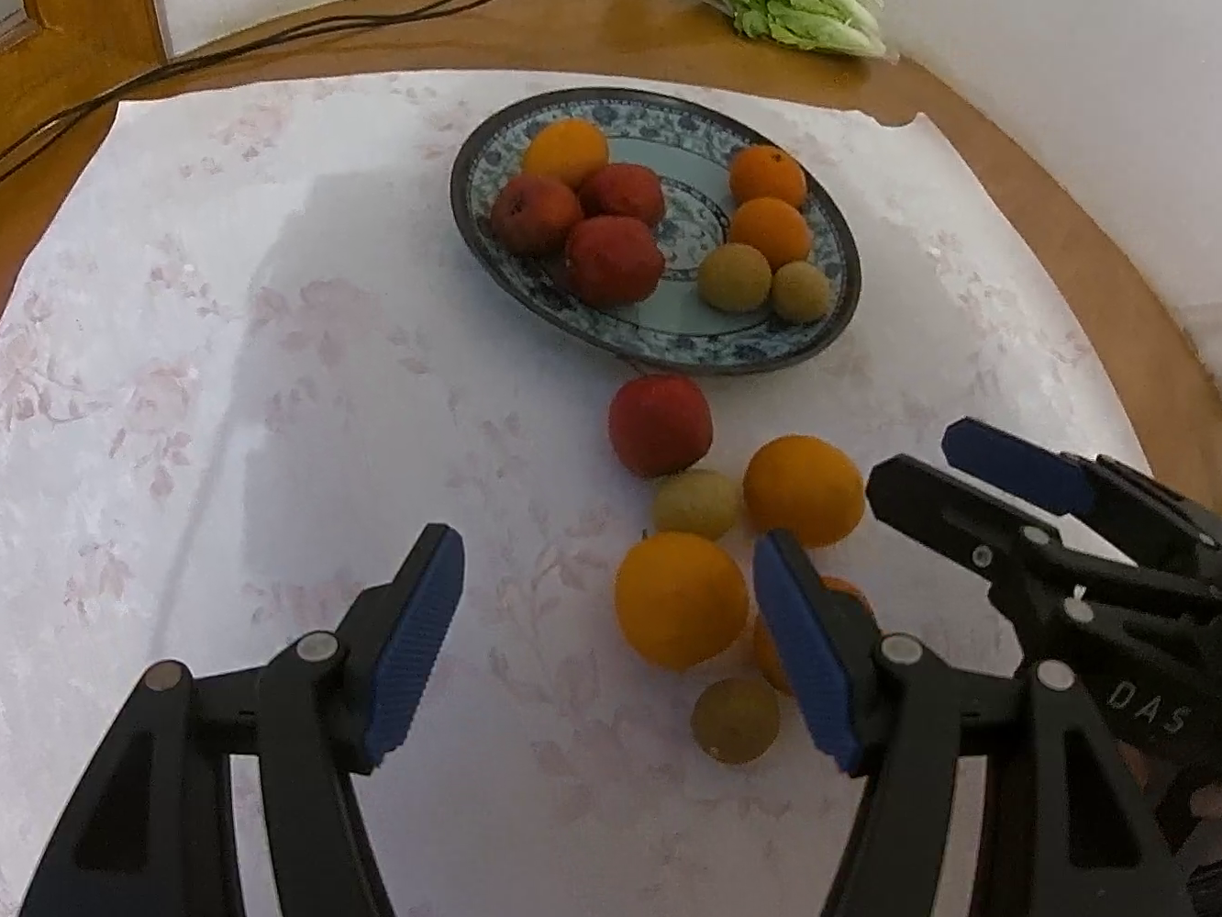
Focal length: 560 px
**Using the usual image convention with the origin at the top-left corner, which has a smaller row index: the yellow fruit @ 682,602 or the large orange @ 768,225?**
The large orange

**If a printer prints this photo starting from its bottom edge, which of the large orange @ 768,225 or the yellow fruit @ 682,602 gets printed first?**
The yellow fruit

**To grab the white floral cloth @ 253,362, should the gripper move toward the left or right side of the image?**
Left

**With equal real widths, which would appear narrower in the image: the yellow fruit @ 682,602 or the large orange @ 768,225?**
The large orange

